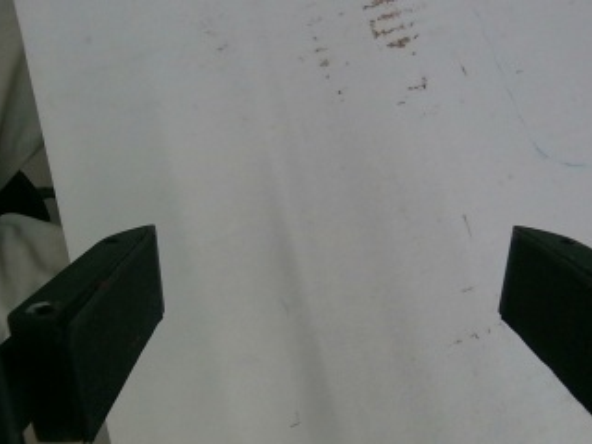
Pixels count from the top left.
1. How far away from the viewer does the point at <341, 65> sit? No need to be exact.
27 cm
2. How far away from the viewer does the point at <544, 80> sit? No need to be exact.
28 cm
3. How far away from the viewer does the point at <431, 45> sit? No need to be exact.
27 cm
4. How far away from the viewer does the point at <6, 300> sit? No need to be exact.
33 cm
